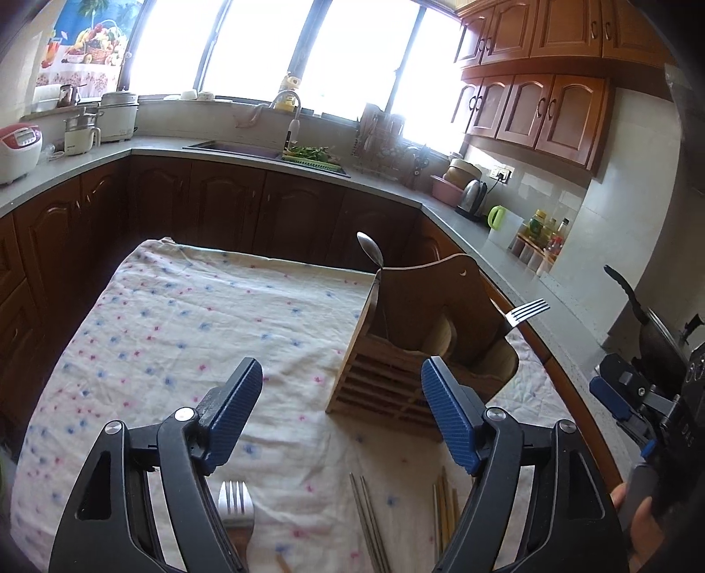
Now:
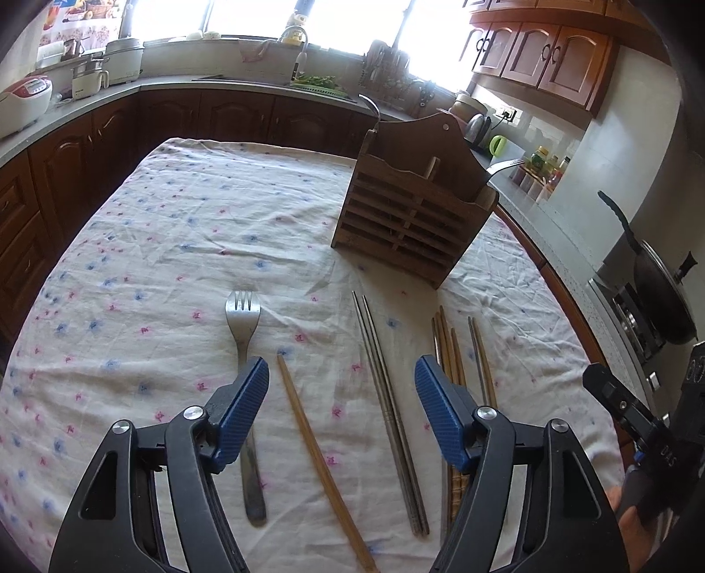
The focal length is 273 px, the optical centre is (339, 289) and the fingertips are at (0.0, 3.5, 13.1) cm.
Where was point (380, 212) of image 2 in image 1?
[381, 389]
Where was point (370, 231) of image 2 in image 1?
[369, 404]
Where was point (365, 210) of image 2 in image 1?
[364, 388]
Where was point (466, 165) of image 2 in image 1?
[480, 317]
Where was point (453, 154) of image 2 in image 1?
[468, 307]
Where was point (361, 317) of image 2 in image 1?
[359, 502]
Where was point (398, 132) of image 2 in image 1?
[405, 280]
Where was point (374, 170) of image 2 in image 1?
[376, 353]
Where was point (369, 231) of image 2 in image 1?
[368, 404]
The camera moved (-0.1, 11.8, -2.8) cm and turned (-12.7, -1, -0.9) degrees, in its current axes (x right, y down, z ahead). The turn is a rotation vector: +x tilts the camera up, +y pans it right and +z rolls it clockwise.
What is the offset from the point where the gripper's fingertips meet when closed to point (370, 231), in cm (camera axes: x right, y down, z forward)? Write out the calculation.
Same point in image 1: (369, 404)
Lens distortion: too large to triangulate
Depth ≈ 28.9 cm
Right of the camera ≈ 3.4 cm
Down from the camera ≈ -6.3 cm
From the fingertips = (right, down, depth) − fingertips = (3.4, -6.3, 28.9) − (0.0, 3.5, 13.1) = (3.4, -9.8, 15.8) cm
Is that point where the fingertips would close? no
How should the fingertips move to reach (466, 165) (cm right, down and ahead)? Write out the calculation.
Same point in image 1: (480, 317)
Lens distortion: too large to triangulate
Depth ≈ 26.6 cm
Right of the camera ≈ 14.7 cm
Down from the camera ≈ -14.3 cm
From the fingertips = (right, down, depth) − fingertips = (14.7, -14.3, 26.6) − (0.0, 3.5, 13.1) = (14.7, -17.8, 13.5) cm
Is that point where the fingertips would close? no
